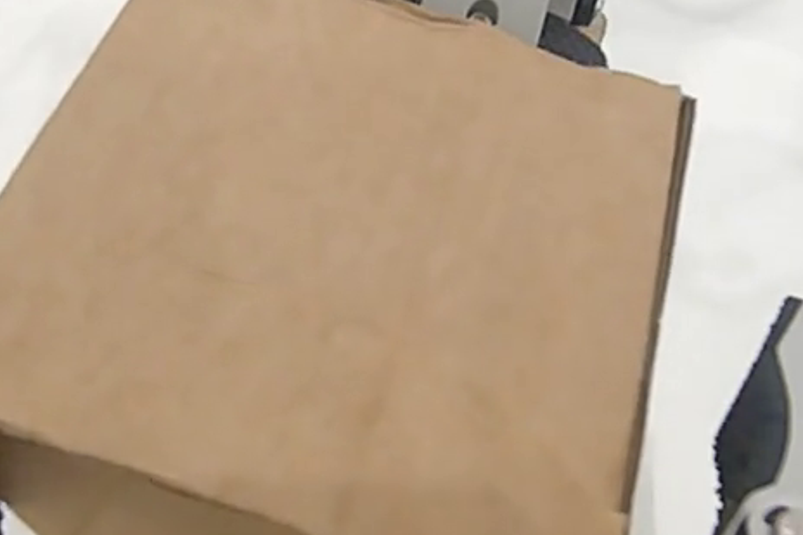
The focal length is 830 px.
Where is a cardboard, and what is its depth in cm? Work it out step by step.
Pixel: (298, 335)
Edge pixels: (40, 132), (634, 475)
Size in pixels = sqrt((634 - 40)^2 + (475 - 132)^2) = 686 px
Real size: about 8.5 cm
Distance from the camera = focal length * real size / size in pixels = 830 * 8.5 / 686 = 10.3 cm
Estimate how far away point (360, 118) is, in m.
0.12
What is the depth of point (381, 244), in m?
0.11
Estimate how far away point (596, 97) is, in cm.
12.0
